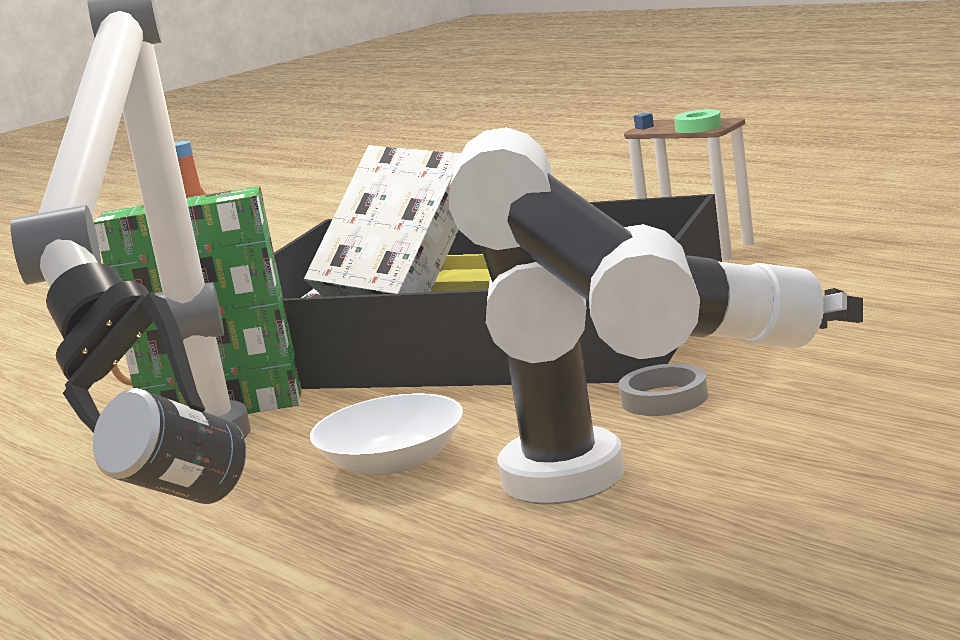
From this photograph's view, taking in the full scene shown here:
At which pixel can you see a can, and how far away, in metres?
(168, 447), 1.203 metres

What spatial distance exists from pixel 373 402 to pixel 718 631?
2.038ft

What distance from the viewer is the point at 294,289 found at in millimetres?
2196

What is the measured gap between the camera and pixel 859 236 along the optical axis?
2209mm

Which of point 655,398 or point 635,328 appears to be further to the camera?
point 655,398

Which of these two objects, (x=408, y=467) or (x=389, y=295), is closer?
(x=408, y=467)

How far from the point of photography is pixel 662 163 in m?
2.292

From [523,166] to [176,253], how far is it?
51.2 cm

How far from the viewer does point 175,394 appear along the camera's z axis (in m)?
1.874

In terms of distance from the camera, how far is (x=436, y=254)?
1.950 metres

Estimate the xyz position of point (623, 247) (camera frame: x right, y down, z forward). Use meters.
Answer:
(0.128, -0.064, 1.351)

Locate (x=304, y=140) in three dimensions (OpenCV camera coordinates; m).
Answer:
(-0.431, -0.440, 3.727)

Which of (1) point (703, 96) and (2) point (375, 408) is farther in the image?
(1) point (703, 96)

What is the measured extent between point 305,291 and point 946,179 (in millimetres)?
1042

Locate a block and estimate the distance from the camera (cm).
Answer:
(643, 120), 223.2 cm

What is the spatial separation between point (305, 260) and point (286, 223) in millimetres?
663

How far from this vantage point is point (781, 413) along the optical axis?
1.625m

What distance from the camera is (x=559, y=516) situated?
1.467 meters

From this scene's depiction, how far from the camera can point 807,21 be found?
4.320 m
